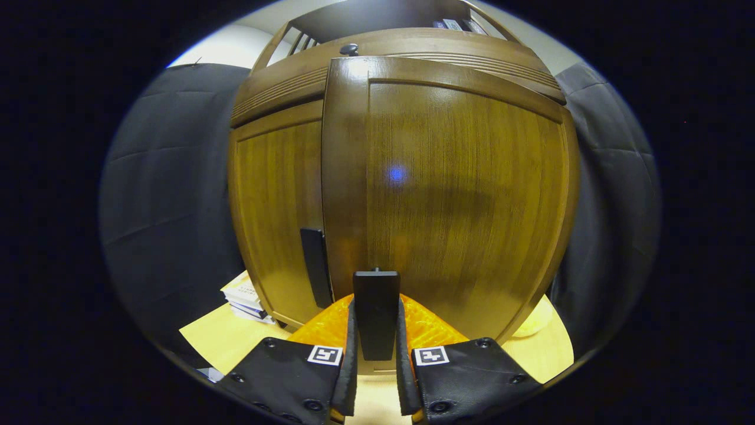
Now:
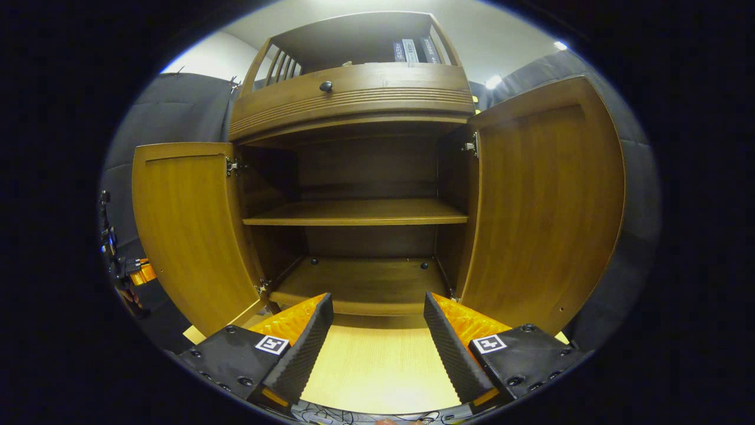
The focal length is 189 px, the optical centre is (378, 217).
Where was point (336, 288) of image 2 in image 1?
hidden
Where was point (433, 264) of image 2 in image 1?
hidden
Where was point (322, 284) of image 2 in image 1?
hidden
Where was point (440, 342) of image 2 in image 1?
on the gripper
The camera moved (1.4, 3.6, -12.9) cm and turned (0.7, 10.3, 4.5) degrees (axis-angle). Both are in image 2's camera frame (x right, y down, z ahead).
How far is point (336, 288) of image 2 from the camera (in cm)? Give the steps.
Same point in image 1: hidden, so can't triangulate
Depth ≈ 54.0 cm
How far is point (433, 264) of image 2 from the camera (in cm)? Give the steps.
Same point in image 1: hidden, so can't triangulate
Depth ≈ 70.5 cm
